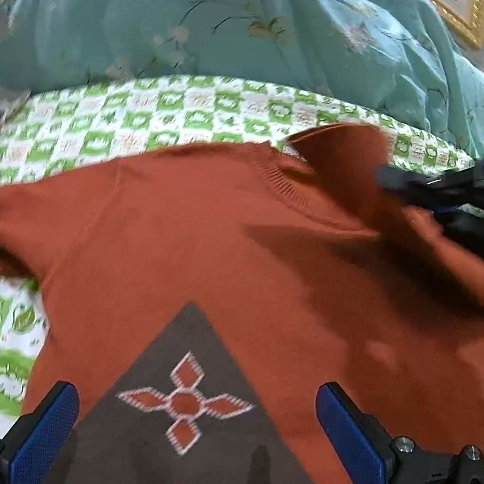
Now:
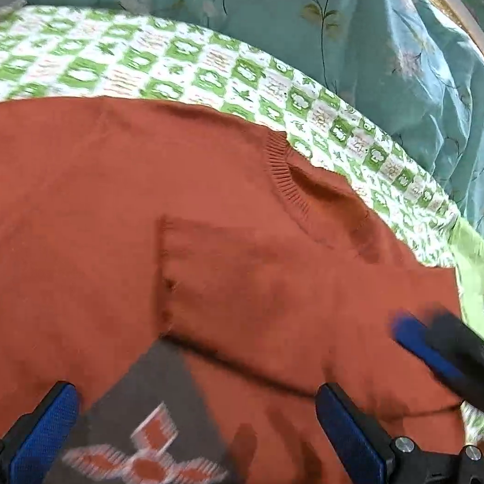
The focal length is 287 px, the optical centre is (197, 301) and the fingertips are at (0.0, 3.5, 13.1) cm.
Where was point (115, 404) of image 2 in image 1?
[155, 357]
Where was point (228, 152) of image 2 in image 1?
[223, 173]
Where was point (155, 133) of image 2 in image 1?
[161, 176]
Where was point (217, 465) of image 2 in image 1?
[241, 400]
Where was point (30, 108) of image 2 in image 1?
[64, 179]
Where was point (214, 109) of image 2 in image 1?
[205, 142]
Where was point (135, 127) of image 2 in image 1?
[145, 175]
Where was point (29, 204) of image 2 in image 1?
[78, 245]
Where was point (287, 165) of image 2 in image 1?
[278, 167]
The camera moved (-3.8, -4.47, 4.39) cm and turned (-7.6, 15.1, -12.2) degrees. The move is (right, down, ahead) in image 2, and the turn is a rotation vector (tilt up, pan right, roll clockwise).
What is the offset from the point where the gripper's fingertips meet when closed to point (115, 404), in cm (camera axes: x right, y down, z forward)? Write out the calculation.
Match in image 1: (155, 357)
Lens distortion: large, but it has little effect on this depth
Corrected for the turn = (155, 357) rotated by (7.6, -15.1, 12.2) degrees = (67, 302)
Disparity in y = 302 - 404 = -102 px
Pixels from centre = 302 - 301 = 1 px
Depth = (focal length · move down - pixels from centre · move ahead) / disparity = (287 · (-4.47) - 1 · 4.39) / (-102) = (-1282.89 - 4.39) / (-102) = -1287.28 / (-102) = 12.6 cm
Right of the camera ≈ -3.9 cm
Down from the camera ≈ 4.8 cm
Offset = (right, down, depth) - fingertips = (-3.9, 4.8, 12.6) - (0.0, 3.5, 13.1) = (-3.9, 1.3, -0.5) cm
Would closing now pinch that exact spot? maybe
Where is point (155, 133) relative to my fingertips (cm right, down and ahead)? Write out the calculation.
Match in image 1: (161, 176)
Lens distortion: too large to triangulate
Estimated depth ≈ 18.7 cm
Right of the camera ≈ -3.2 cm
Down from the camera ≈ -12.6 cm
Offset = (right, down, depth) - fingertips = (-3.2, -12.6, 18.7) - (0.0, 3.5, 13.1) = (-3.2, -16.1, 5.6) cm
Would closing now pinch that exact spot? no
